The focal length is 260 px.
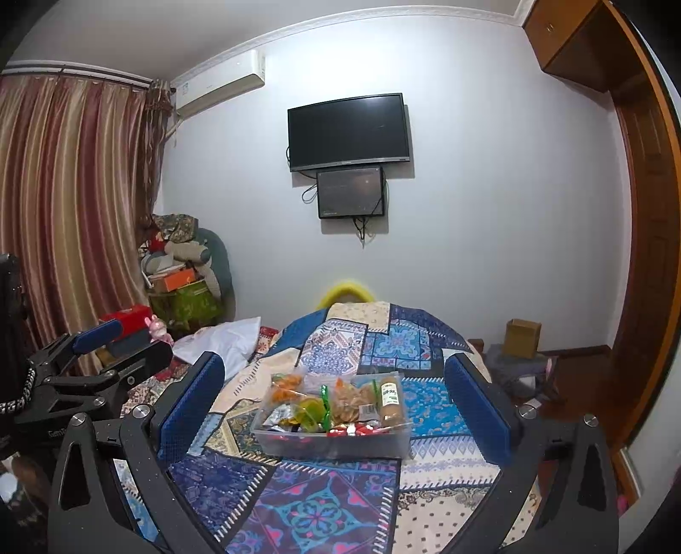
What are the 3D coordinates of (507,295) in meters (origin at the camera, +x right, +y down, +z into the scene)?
(1.094, 0.075, 1.381)

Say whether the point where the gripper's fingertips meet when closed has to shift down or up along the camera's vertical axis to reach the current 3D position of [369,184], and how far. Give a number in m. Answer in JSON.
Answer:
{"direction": "up", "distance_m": 0.586}

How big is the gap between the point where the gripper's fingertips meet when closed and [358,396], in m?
0.311

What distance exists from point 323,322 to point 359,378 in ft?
1.200

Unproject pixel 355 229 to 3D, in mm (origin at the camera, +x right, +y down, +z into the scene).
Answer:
(136, -322, 1565)

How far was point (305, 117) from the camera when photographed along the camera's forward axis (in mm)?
1391

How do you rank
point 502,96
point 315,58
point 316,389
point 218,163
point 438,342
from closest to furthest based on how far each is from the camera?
point 316,389 < point 438,342 < point 502,96 < point 315,58 < point 218,163

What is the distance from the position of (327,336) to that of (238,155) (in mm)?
1547

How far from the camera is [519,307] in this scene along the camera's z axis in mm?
1374

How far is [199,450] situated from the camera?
380 millimetres

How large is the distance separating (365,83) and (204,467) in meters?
1.890

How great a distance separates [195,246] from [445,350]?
1737mm

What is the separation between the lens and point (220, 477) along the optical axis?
0.317 meters

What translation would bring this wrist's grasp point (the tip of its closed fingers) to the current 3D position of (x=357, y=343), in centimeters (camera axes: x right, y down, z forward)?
(6.9, 13.5, 60.7)

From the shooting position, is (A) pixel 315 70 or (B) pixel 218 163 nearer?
(A) pixel 315 70

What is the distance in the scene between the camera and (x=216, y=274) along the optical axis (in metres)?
1.750

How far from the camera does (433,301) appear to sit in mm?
1539

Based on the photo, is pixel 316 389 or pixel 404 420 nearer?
pixel 404 420

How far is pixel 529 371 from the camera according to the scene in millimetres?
1063

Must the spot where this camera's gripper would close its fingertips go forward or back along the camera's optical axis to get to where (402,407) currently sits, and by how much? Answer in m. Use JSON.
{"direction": "forward", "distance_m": 0.231}

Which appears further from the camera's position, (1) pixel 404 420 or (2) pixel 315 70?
(2) pixel 315 70

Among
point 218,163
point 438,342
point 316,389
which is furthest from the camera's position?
point 218,163

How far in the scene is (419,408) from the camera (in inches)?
18.58

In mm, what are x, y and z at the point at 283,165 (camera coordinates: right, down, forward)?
(-321, -769, 1588)

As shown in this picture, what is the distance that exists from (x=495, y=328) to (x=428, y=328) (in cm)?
99.9

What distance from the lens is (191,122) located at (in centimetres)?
170.9

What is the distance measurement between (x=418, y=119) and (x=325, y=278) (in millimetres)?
1160
